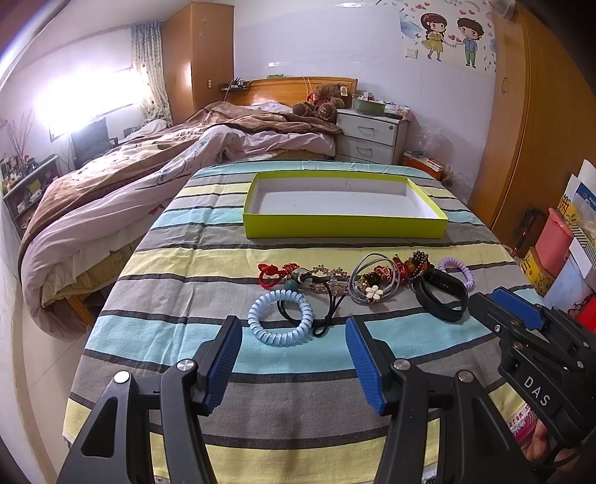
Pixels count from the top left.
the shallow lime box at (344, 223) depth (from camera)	26.8 cm
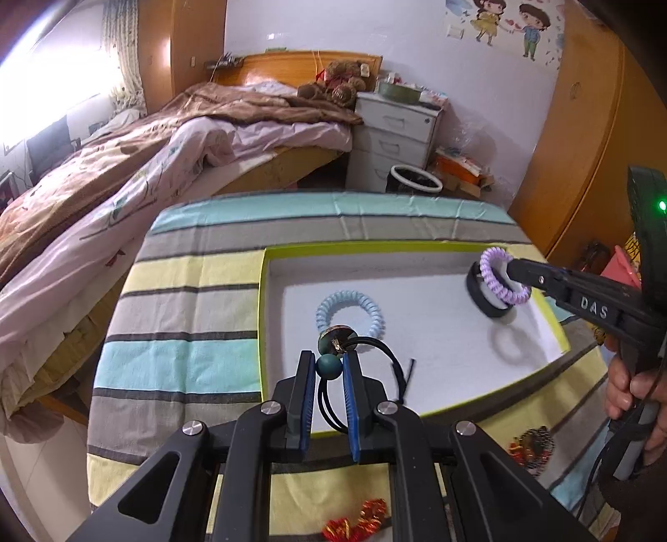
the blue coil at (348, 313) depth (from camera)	21.4 cm
